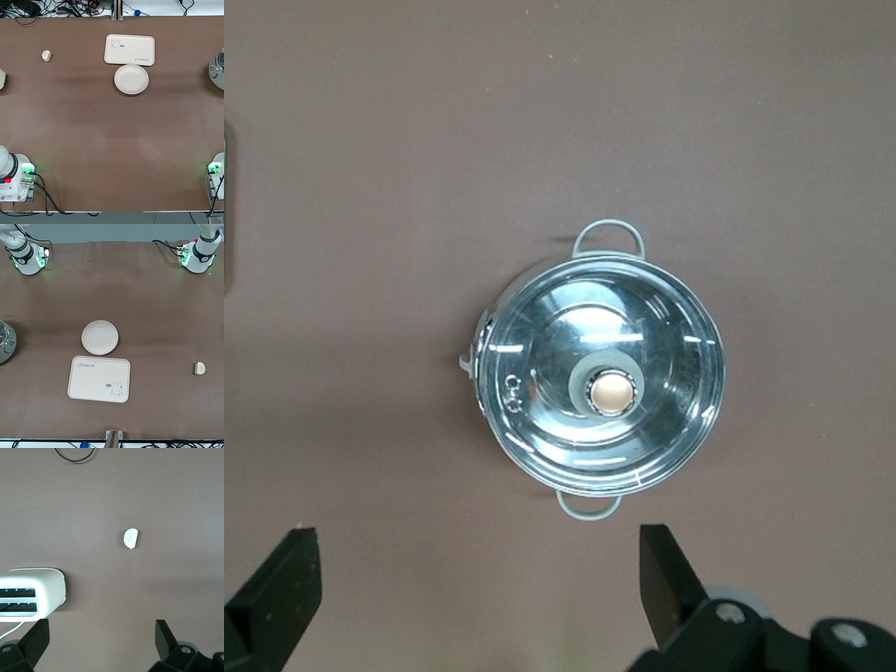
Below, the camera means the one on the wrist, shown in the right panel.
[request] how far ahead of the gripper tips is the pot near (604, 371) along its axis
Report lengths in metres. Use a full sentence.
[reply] The remaining forward travel before the fingers are even with the pot near (604, 371) is 0.325 metres.
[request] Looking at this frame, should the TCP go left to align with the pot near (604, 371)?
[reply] no
